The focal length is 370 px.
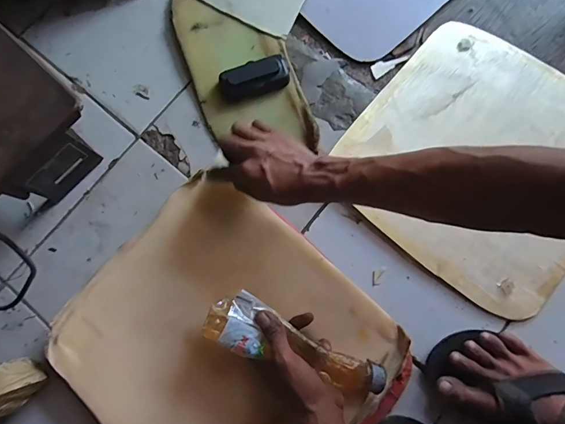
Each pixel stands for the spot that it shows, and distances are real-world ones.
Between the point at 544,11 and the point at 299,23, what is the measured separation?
0.394 meters

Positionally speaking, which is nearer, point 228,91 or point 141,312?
point 141,312

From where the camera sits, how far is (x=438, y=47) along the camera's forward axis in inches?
23.58

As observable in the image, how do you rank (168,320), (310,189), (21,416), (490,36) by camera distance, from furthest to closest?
(490,36)
(21,416)
(168,320)
(310,189)

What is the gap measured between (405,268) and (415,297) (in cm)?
4.2

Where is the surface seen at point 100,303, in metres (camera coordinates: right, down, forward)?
(-0.253, 0.127, 0.510)

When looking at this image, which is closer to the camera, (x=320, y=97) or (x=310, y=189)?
(x=310, y=189)

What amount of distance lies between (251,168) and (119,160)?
10.77 inches

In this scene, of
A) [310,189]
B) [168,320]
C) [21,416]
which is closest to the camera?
[310,189]

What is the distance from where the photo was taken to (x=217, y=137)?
0.584 meters

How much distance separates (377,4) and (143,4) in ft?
1.302

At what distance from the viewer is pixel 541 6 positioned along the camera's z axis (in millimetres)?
613

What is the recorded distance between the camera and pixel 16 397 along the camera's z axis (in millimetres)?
462

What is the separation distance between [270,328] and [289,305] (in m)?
0.074

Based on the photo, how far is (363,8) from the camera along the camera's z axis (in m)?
0.633

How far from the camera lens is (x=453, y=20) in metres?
0.619

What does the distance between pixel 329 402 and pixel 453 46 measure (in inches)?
21.92

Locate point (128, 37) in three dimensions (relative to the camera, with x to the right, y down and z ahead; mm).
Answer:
(-261, -295, 625)

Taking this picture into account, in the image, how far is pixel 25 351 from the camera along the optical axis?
52.7 cm

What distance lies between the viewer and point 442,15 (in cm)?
62.7

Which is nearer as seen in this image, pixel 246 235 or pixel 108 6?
pixel 246 235

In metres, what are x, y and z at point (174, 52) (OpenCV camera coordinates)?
(-0.180, -0.265, 0.619)

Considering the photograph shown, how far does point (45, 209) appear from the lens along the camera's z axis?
577 millimetres
